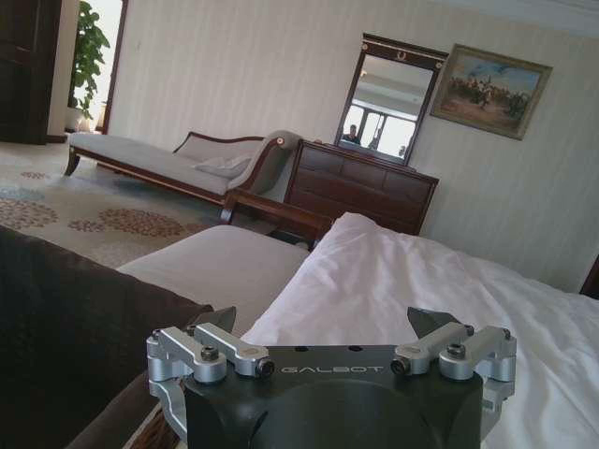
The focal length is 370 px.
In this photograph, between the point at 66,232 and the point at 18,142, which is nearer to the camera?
the point at 66,232

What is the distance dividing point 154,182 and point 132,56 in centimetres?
145.8

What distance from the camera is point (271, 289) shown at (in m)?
1.110

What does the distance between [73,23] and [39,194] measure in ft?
7.949

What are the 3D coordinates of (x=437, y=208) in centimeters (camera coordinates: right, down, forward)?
(124.4, -19.3, 334.9)

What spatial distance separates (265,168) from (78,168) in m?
1.899

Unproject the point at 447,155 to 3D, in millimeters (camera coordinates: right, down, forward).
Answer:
(1301, -650, 3251)

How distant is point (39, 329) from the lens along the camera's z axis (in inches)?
19.13

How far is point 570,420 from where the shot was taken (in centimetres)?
50.4

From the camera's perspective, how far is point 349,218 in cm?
144.4

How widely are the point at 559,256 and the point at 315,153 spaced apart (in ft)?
7.620

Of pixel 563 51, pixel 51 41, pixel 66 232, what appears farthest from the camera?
pixel 51 41

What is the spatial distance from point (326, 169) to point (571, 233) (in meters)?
2.202

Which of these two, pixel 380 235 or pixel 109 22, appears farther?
pixel 109 22

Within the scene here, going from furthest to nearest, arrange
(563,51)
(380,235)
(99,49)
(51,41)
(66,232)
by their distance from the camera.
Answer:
(99,49) > (51,41) > (563,51) > (66,232) > (380,235)

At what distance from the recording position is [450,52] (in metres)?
3.091

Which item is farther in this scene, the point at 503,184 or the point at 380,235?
the point at 503,184

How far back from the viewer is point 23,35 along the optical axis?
3446 millimetres

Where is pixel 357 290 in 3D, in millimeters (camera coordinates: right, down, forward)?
(116, 123, 743)

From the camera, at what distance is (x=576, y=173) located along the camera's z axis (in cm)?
307.9

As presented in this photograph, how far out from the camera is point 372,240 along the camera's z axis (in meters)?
1.234

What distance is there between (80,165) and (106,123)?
52.3 centimetres

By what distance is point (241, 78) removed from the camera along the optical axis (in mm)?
3454
